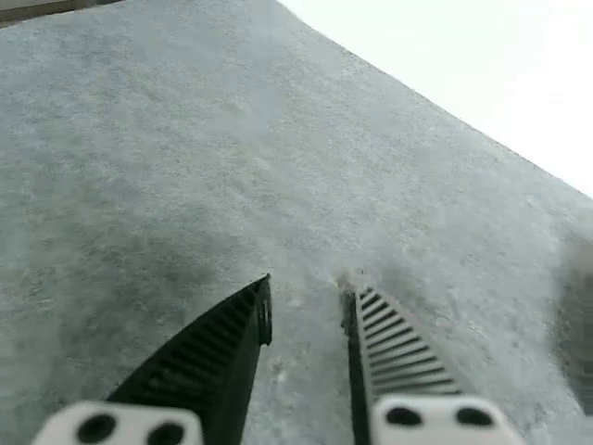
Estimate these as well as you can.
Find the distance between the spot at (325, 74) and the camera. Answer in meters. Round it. About 0.46 m.
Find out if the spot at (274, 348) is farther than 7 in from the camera Yep.
